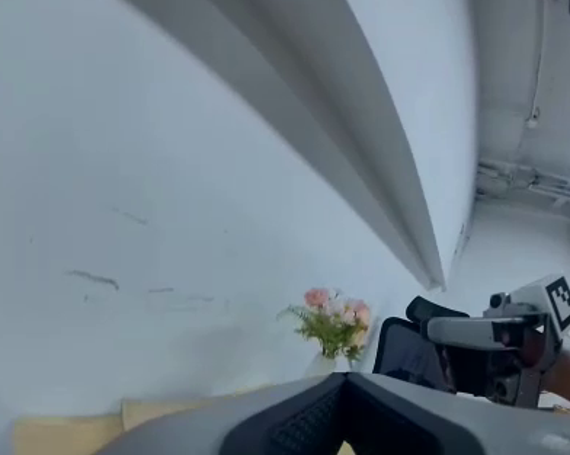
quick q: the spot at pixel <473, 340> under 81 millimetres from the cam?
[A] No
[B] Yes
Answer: A
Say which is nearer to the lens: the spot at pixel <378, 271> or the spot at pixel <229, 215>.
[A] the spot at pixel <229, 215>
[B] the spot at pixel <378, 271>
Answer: A
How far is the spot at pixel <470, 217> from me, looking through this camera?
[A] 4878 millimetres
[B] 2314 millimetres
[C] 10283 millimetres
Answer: B
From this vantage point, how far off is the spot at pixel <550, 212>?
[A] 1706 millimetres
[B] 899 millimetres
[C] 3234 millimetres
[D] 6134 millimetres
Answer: A
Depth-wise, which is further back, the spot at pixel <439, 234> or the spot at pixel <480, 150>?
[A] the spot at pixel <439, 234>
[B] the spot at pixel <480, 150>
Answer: B
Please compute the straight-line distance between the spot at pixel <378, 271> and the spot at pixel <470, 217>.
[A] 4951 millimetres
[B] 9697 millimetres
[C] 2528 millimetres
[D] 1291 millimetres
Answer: C
